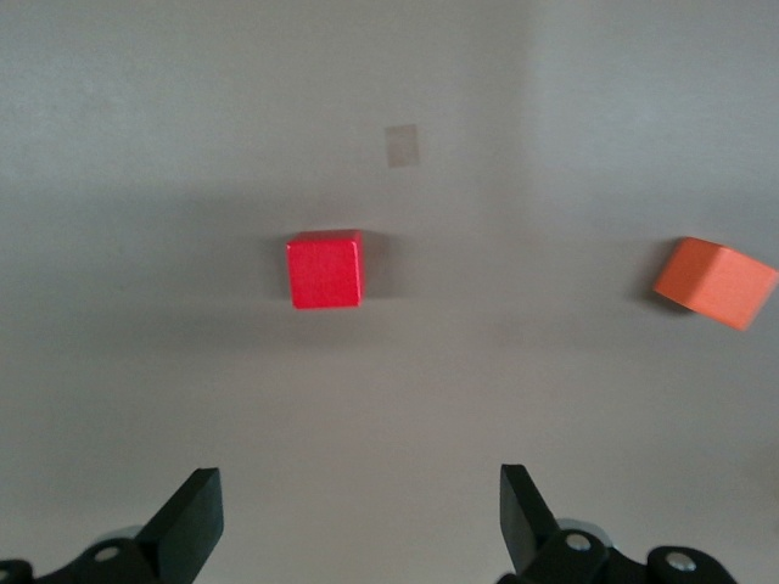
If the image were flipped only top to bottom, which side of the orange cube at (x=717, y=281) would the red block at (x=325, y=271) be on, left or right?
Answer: left
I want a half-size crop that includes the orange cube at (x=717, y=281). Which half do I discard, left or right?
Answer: left
